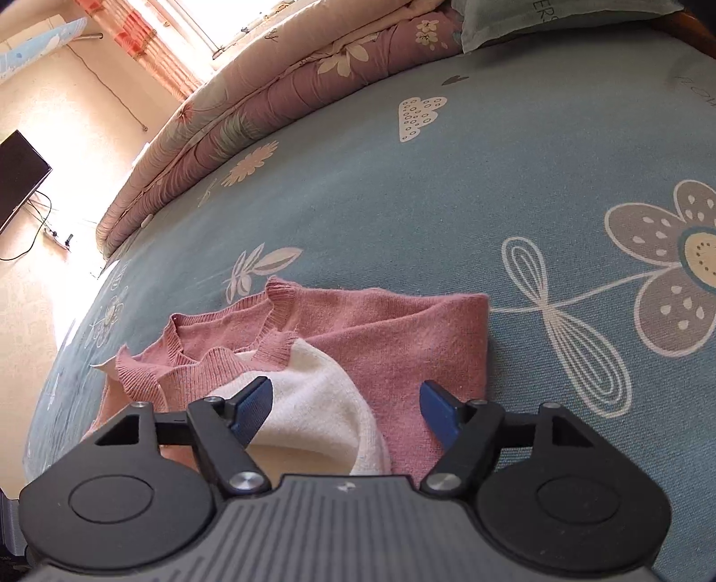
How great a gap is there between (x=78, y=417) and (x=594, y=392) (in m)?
0.743

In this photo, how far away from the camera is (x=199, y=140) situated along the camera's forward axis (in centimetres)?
76.7

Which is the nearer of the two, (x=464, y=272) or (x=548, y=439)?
(x=548, y=439)

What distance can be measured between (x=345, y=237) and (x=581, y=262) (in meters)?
0.198

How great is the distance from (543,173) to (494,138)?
0.078 metres

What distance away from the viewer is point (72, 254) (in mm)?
1492

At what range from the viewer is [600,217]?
167 mm

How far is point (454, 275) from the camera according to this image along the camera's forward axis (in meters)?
0.210

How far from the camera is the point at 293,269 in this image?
31.0 centimetres

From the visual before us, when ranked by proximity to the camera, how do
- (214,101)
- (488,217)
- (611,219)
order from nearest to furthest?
1. (611,219)
2. (488,217)
3. (214,101)

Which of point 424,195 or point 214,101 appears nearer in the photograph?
point 424,195

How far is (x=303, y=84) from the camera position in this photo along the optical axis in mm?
596

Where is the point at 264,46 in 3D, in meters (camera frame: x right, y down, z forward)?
(-0.178, -0.569, 0.545)

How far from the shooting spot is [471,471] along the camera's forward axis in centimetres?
5.8

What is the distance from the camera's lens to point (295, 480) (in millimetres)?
55

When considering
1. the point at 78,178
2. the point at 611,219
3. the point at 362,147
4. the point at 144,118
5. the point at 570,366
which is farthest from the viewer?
the point at 144,118

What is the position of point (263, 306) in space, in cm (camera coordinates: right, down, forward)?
(-7.4, -0.1, 29.6)

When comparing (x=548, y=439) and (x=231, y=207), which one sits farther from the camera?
(x=231, y=207)

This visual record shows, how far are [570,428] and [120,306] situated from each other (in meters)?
0.791

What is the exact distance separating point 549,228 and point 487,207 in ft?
0.176

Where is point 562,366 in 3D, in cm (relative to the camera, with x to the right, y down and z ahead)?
(10.9, 3.0, 14.0)

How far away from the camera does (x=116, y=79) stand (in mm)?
1696

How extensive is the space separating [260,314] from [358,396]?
16.7 cm
